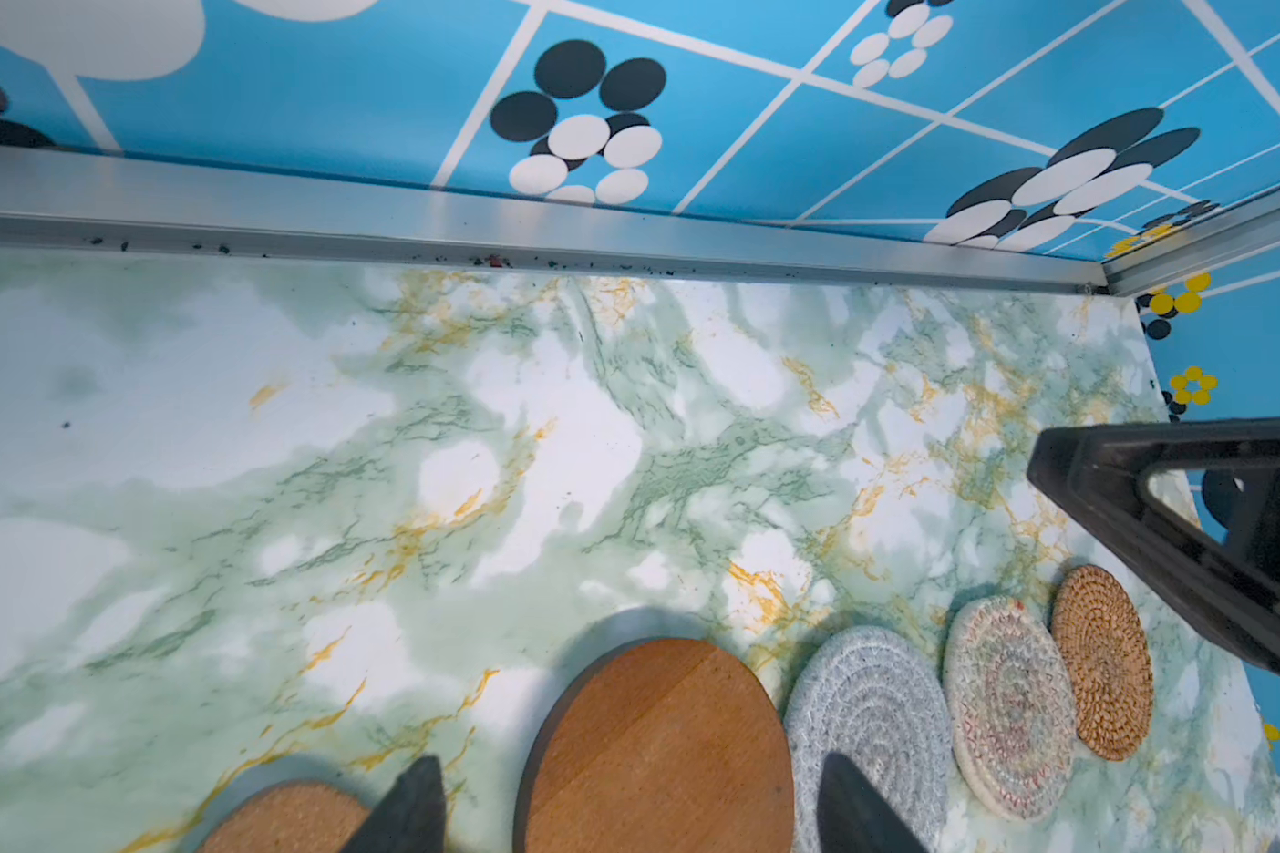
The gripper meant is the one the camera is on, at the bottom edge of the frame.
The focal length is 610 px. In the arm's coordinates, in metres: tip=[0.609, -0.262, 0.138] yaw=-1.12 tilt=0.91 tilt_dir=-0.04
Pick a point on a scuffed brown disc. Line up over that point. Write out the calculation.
Scuffed brown disc: pixel (655, 795)
Where the gripper would land: (426, 716)
Error right in the picture ≈ 0.077 m
Error up in the picture ≈ -0.026 m
Picture right, in the arm's axes = (cos(yaw), sin(yaw)) = (cos(-1.12), sin(-1.12)) = (0.436, -0.900)
Picture up, in the arm's axes = (-sin(yaw), cos(yaw)) = (0.900, 0.436)
Move = error right × picture right + error up × picture up = 0.077 × (0.436, -0.900) + (-0.026) × (0.900, 0.436) = (0.010, -0.081) m
Goal = tip + move = (0.609, -0.262) + (0.010, -0.081) = (0.619, -0.343) m
Length of the move = √(0.010² + (-0.081)²) = 0.082 m
Lined up already (within 0.02 m)? 0.082 ≥ 0.02, so no
